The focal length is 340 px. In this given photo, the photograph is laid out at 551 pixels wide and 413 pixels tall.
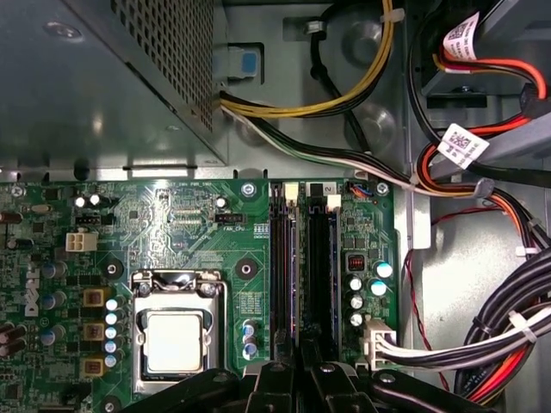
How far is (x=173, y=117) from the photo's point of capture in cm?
11.2

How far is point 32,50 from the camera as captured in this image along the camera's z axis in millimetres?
69

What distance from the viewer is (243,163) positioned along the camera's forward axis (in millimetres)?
199

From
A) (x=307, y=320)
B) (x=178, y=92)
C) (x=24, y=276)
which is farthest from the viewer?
(x=24, y=276)

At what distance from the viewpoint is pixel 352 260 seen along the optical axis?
178 mm

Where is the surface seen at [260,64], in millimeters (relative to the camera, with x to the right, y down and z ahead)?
(-8, -88, 203)

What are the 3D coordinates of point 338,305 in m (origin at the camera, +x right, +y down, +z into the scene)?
(0.031, 0.046, 0.166)

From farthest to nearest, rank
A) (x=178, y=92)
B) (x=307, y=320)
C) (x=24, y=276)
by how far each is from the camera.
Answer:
(x=24, y=276) → (x=307, y=320) → (x=178, y=92)

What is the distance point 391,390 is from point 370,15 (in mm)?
200

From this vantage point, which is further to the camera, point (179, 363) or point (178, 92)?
point (179, 363)

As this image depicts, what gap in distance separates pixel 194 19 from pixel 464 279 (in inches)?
7.54

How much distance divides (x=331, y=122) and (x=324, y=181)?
3.8 centimetres

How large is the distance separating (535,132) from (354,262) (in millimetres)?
101

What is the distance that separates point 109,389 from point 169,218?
9.9 cm

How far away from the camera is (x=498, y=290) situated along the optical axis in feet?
0.447

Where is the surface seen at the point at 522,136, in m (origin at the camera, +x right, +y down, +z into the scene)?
(0.074, -0.022, 0.100)

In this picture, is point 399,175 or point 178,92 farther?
point 399,175

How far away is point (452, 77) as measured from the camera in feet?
0.548

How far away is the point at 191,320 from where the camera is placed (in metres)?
0.180

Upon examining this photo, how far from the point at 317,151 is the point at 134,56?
0.391 ft

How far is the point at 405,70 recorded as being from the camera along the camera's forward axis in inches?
7.67

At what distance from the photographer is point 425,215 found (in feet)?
0.614

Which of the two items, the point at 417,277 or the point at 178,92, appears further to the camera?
the point at 417,277
